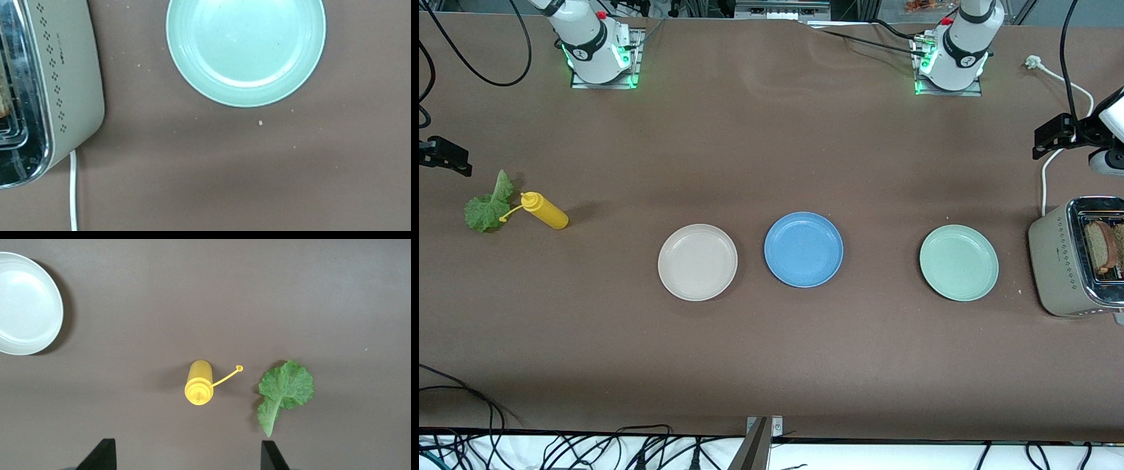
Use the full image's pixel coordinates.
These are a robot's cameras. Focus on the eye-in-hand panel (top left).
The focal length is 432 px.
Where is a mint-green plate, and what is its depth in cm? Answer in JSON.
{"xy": [246, 25], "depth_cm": 54.9}
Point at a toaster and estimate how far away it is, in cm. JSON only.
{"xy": [65, 49], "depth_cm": 44.5}
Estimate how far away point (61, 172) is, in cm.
58.5
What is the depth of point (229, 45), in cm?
55.3
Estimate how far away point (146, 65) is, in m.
0.562
